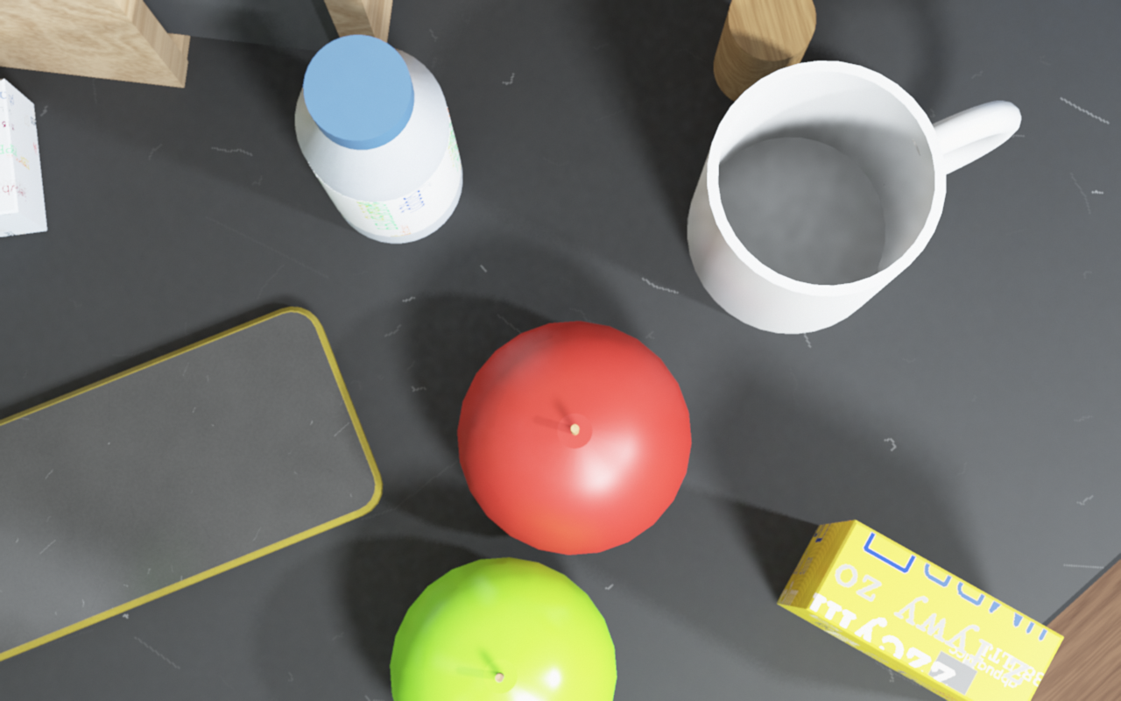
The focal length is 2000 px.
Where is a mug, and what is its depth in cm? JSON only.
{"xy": [825, 192], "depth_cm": 68.2}
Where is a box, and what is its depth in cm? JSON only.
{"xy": [917, 617], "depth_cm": 58.7}
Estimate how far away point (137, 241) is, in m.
0.685
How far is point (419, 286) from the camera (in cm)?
68.3
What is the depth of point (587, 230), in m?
0.685
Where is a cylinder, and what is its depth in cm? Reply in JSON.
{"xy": [761, 41], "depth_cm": 62.7}
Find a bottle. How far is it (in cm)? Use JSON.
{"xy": [379, 138], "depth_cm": 55.8}
